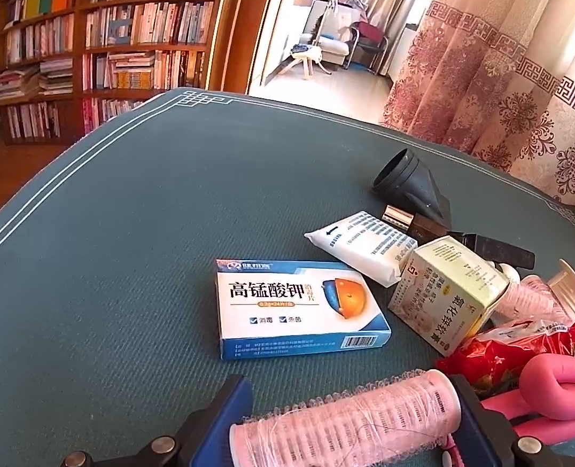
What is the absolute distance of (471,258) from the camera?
16.9cm

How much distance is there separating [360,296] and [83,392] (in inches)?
5.96

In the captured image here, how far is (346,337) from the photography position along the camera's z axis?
151mm

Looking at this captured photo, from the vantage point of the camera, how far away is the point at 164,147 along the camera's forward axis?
31.0 cm

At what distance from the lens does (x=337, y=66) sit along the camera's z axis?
3.97m

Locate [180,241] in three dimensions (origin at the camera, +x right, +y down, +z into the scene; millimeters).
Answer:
(-70, 3, 206)

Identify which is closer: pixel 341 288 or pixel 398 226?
pixel 341 288

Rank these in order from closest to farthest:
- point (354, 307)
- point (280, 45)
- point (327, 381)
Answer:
point (327, 381)
point (354, 307)
point (280, 45)

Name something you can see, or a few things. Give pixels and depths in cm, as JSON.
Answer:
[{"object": "pink hair roller", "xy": [344, 437], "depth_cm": 7.9}, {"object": "bench", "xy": [101, 290], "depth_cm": 16.4}]

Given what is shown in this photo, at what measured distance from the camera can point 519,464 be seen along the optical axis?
0.05 meters

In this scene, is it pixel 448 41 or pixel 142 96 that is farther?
pixel 142 96

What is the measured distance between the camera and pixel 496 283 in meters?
0.15

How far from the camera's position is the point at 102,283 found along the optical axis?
169 millimetres

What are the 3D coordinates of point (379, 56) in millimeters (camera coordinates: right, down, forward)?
(1150, -2555, 4024)

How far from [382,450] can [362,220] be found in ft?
0.53

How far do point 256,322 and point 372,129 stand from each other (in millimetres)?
410

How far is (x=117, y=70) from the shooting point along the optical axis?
1393 mm

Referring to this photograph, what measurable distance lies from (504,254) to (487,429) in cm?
19.3
